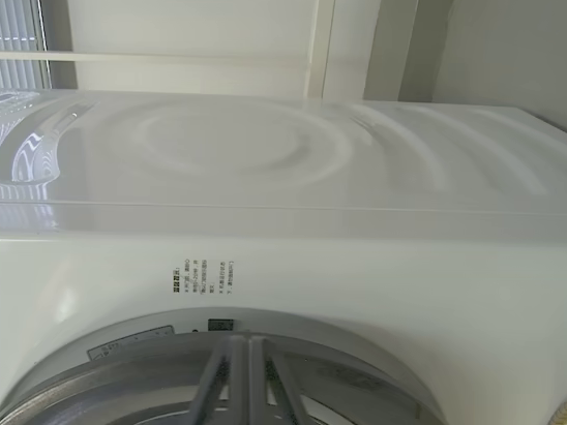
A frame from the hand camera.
Identify the one closer to the camera: pixel (387, 125) or pixel (362, 59). Return JSON. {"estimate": "pixel (387, 125)"}
Point to the machine, then give the depth in centimetres. Return JSON. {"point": [398, 240], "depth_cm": 36.6}
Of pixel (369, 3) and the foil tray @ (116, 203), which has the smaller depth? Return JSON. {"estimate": null}
For pixel (306, 32) and pixel (345, 217), which is farther from the camera? Return JSON. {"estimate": "pixel (306, 32)"}
